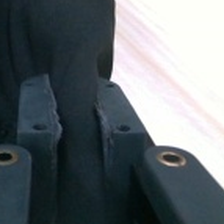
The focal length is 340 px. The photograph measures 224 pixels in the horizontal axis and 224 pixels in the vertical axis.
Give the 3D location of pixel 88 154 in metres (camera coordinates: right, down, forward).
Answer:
(-0.006, 0.011, 0.091)

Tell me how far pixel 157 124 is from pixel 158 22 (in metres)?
0.073

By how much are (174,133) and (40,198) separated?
112 mm

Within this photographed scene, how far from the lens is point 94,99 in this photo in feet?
0.330

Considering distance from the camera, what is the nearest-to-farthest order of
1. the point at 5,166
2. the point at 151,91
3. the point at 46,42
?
1. the point at 5,166
2. the point at 46,42
3. the point at 151,91

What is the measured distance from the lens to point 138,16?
0.225 m

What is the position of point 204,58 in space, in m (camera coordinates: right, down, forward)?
(0.051, -0.030, 0.205)

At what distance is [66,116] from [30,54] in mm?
52

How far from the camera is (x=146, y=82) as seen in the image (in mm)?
198

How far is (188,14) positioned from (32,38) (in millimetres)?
122

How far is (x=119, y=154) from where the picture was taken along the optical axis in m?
0.082

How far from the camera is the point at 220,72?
0.200 m

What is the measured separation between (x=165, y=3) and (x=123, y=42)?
43 mm

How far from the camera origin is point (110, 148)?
0.083 meters

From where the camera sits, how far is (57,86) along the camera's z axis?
10.7 centimetres

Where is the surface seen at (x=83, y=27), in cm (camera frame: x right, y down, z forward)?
(-1.1, -3.3, 13.1)

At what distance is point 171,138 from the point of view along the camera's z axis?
18.0 cm

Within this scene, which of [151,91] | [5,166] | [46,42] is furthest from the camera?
[151,91]

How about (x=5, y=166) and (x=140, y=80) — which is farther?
(x=140, y=80)

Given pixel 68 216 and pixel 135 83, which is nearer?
pixel 68 216

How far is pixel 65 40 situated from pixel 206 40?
114 mm

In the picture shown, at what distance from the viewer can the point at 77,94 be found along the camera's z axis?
10.2cm

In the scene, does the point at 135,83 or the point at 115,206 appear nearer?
the point at 115,206
